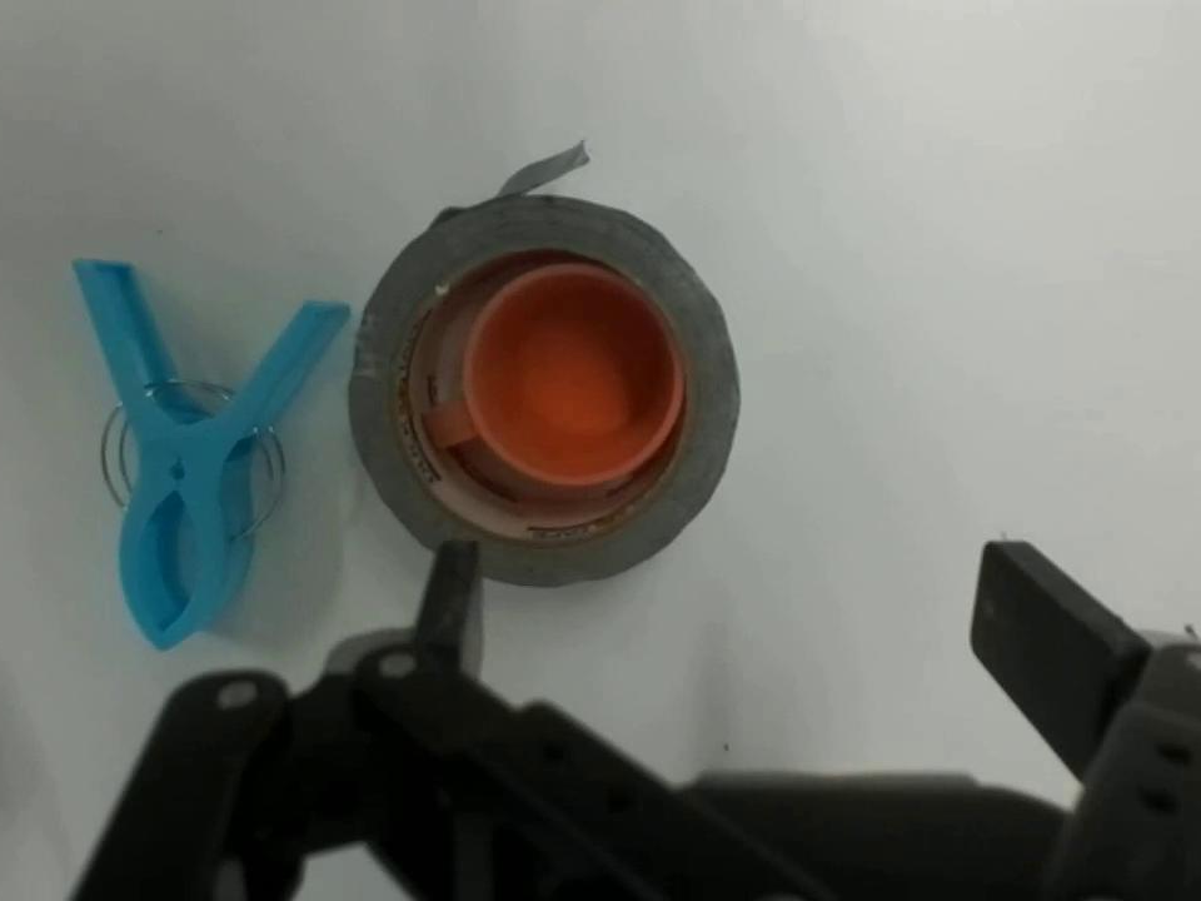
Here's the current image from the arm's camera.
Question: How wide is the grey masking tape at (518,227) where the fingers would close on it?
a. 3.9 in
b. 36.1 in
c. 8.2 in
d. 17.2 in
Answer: a

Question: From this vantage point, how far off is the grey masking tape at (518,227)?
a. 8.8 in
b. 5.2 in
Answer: a

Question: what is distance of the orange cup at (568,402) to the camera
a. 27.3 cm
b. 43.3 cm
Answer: a

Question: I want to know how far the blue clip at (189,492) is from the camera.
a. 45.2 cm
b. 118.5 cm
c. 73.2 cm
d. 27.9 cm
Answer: d

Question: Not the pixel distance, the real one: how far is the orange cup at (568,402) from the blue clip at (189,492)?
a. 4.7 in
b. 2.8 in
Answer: a

